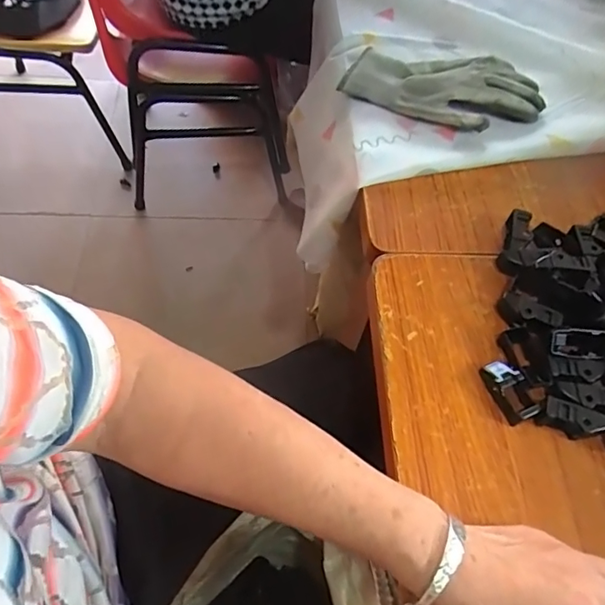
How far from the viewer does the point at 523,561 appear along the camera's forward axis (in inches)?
11.31

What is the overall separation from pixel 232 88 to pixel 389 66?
1.546 feet

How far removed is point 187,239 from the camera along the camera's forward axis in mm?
1193

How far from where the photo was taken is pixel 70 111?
1081 millimetres

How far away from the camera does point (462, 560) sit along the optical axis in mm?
287

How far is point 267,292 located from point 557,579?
3.051 feet

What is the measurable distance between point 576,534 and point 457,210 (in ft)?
0.95

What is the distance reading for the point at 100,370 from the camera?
278 mm

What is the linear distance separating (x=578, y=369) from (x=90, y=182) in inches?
45.05

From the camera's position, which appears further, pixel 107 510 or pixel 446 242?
pixel 446 242

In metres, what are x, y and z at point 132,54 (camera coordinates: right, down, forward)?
(-0.300, -0.439, 0.901)

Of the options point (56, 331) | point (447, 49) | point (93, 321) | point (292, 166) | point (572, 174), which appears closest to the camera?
point (56, 331)

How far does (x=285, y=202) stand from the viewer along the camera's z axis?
1253 mm

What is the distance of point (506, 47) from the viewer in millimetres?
609

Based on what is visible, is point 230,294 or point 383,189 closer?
point 383,189

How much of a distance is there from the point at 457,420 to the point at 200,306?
0.86 metres

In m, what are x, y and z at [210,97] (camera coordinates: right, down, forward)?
(-0.177, -0.393, 0.978)

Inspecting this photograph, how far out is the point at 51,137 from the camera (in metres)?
1.15

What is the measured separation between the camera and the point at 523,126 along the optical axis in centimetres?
54.5

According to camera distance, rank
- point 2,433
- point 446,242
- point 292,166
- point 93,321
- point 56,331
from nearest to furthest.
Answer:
point 2,433
point 56,331
point 93,321
point 446,242
point 292,166

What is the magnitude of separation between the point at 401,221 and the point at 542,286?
0.446 feet

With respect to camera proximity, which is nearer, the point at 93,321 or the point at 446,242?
the point at 93,321

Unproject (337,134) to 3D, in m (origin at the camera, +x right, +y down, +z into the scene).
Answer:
(0.039, -0.184, 0.558)
